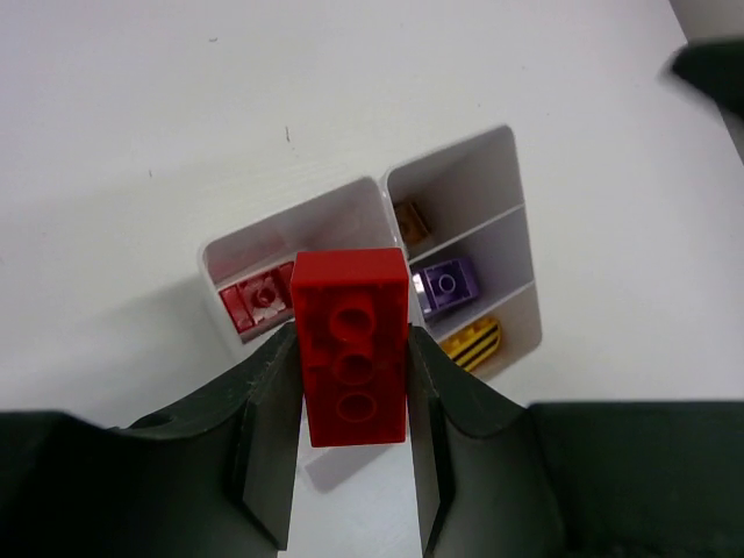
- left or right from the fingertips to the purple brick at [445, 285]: Right
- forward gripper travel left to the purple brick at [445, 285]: 13.3 centimeters
